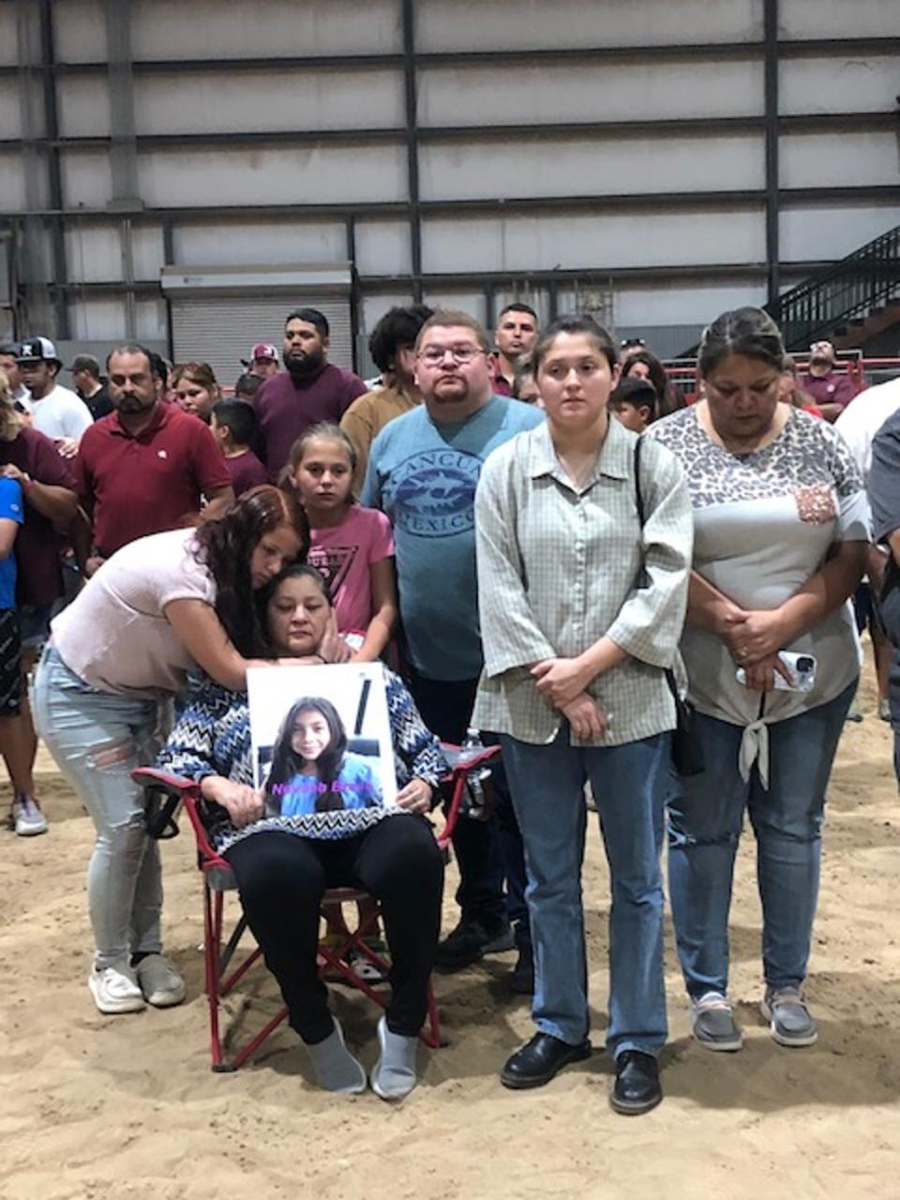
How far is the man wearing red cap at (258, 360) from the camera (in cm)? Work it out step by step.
Edge pixels: (242, 363), (279, 363)
Real size: about 25.4 cm
Size in the image = 279 - 242 = 37 px
Focal length: about 1250 px
Distance = focal length * real size / size in the image = 1250 * 25.4 / 37 = 858.1 cm
